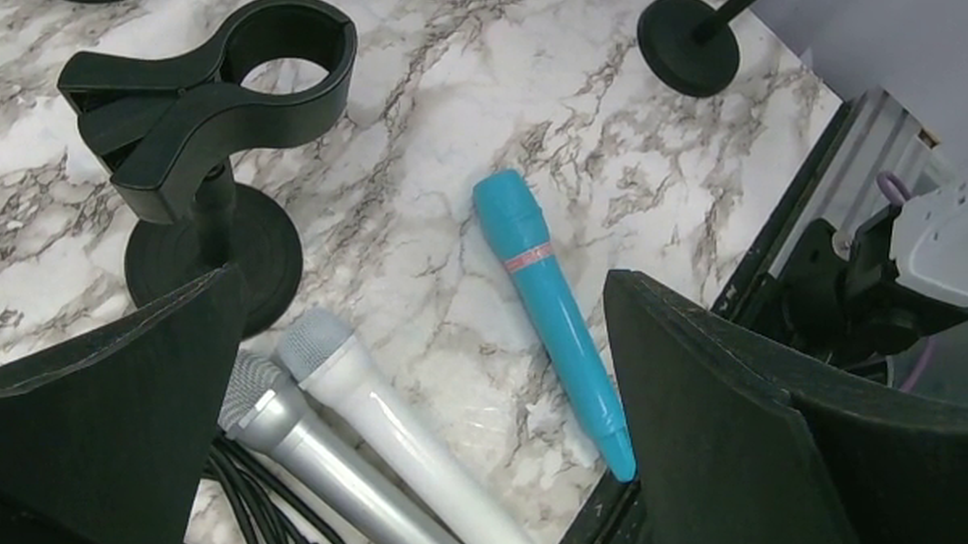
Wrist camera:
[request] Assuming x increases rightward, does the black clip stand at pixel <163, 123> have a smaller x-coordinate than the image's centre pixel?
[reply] yes
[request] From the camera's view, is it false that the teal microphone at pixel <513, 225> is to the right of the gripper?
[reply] no
